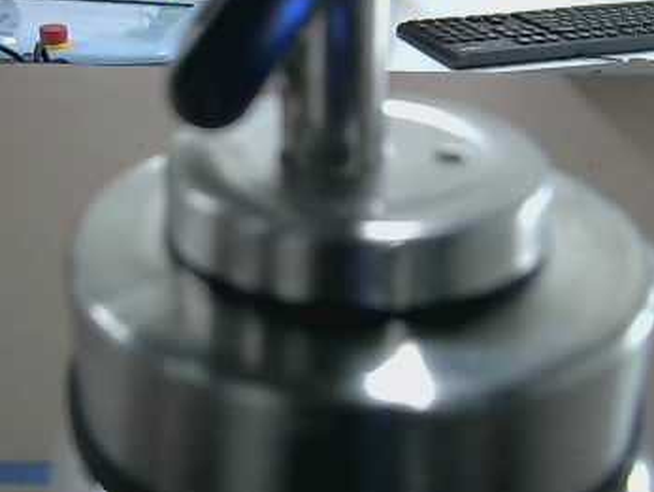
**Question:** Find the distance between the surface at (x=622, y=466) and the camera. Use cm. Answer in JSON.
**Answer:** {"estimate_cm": 27.8}

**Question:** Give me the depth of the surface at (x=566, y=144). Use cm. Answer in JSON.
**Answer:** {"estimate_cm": 54.7}

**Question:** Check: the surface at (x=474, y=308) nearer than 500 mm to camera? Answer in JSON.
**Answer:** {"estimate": true}

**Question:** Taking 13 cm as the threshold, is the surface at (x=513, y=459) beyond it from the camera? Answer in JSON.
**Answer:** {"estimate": true}

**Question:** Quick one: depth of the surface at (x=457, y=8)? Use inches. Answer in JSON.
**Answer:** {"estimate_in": 46.2}

